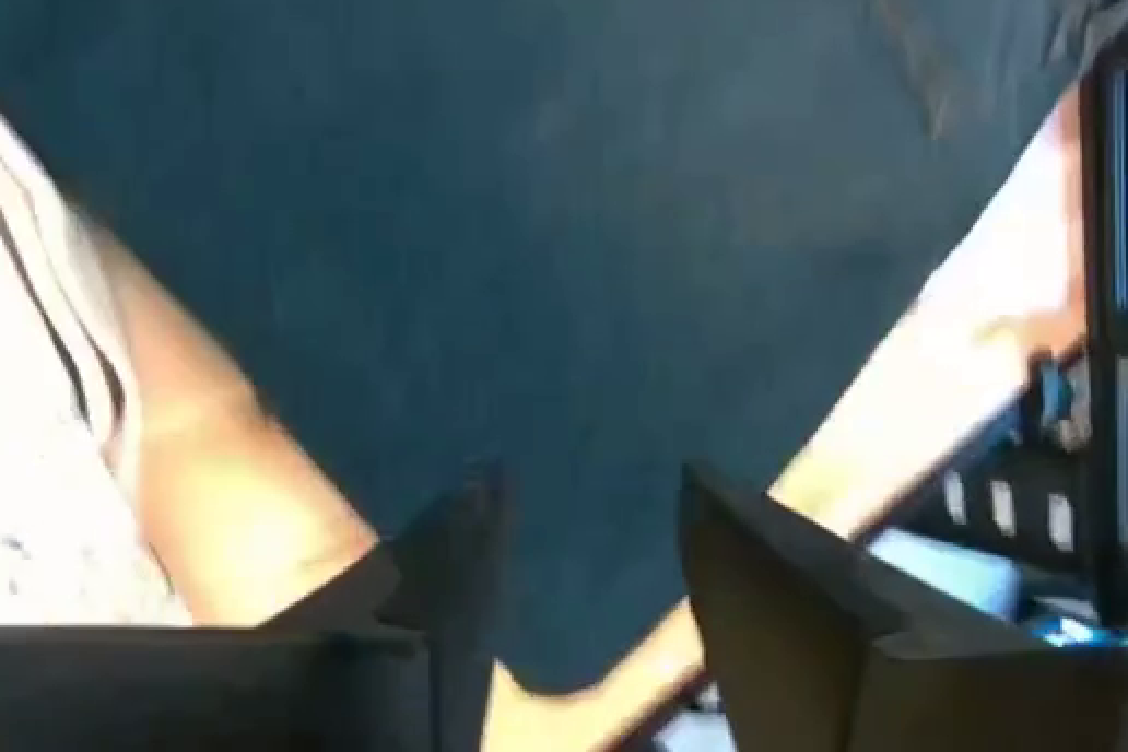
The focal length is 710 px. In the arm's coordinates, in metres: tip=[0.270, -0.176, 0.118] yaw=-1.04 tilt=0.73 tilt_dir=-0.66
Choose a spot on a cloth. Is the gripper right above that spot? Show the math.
Cloth: pixel (705, 138)
Going straight down, the gripper lands at: (285, 406)
Gap right in the picture ≈ 0.154 m
Gap up in the picture ≈ 0.089 m
Picture right, in the arm's axes = (cos(yaw), sin(yaw)) = (cos(-1.04), sin(-1.04)) = (0.506, -0.862)
Picture up, in the arm's axes = (-sin(yaw), cos(yaw)) = (0.862, 0.506)
Move = gap right * picture right + gap up * picture up = 0.154 * (0.506, -0.862) + 0.089 * (0.862, 0.506) = (0.155, -0.088) m
New position = tip + move = (0.270, -0.176) + (0.155, -0.088) = (0.425, -0.264) m
Length of the move = sqrt(0.155^2 + (-0.088)^2) = 0.178 m
Lined up (within 0.02 m)? 0.178 >= 0.02, so no
